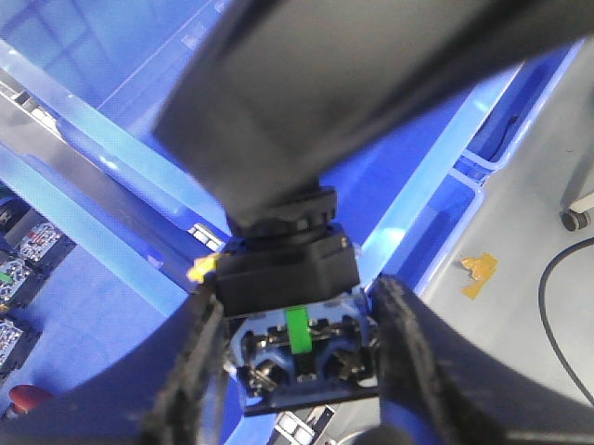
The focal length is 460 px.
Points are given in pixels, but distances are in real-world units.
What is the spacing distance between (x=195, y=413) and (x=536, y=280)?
4.265 feet

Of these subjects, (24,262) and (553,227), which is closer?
(24,262)

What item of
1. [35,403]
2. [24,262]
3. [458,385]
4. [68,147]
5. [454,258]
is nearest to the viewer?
[458,385]

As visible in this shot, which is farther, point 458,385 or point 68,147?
point 68,147

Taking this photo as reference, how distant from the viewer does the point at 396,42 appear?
8.1 cm

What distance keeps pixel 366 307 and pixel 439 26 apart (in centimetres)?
6.5

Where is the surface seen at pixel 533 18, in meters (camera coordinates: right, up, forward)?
(0.033, 0.026, 0.065)

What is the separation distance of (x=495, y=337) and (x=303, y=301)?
1.185 meters

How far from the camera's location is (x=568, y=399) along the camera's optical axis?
0.060 m

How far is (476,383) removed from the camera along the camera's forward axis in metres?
0.064

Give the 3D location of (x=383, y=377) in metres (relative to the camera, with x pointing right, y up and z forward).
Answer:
(0.019, -0.038, 0.099)

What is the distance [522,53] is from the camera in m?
0.069

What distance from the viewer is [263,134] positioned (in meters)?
0.101

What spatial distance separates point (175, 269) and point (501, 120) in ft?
3.162

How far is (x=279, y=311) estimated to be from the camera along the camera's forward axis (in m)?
0.110

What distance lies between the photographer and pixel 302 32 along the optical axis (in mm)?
86

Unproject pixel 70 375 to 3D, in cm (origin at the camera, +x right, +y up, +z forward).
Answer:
(-18.2, -13.8, 36.9)

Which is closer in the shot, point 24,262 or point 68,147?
point 24,262

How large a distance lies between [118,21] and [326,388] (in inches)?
16.03

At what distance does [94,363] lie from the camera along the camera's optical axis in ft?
1.220

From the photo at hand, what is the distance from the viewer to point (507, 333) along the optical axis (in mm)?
1146

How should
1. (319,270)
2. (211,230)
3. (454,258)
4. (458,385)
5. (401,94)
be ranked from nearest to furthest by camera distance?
(458,385)
(401,94)
(319,270)
(211,230)
(454,258)
